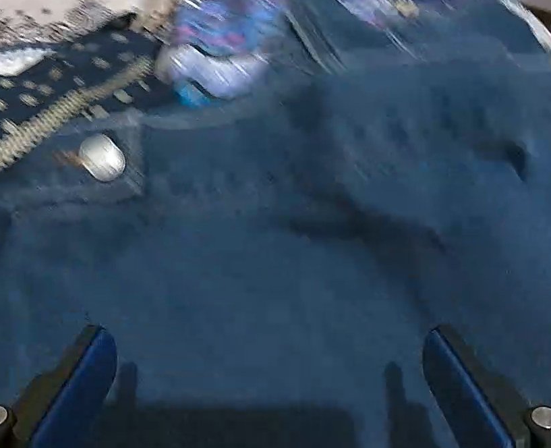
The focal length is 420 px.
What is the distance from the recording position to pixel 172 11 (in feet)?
1.058

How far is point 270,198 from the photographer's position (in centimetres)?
17.7

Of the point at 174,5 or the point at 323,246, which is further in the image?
the point at 174,5

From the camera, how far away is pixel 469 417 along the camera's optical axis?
0.078 m

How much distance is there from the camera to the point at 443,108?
6.55 inches

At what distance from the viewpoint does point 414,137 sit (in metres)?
0.170

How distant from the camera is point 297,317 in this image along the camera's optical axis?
162mm

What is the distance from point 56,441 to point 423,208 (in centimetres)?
15.9

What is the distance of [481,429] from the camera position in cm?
7.2

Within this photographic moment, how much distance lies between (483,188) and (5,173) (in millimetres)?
251

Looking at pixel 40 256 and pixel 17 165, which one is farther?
pixel 17 165

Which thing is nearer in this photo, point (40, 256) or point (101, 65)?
point (40, 256)

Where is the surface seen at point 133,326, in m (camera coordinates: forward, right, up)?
(0.156, -0.057, -0.041)

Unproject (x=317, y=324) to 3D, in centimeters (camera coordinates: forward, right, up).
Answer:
(16.0, 1.7, -4.0)

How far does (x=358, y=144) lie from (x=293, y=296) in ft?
0.230

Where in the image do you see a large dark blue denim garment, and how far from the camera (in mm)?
(302, 256), 173 mm

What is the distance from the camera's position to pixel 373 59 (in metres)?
0.181
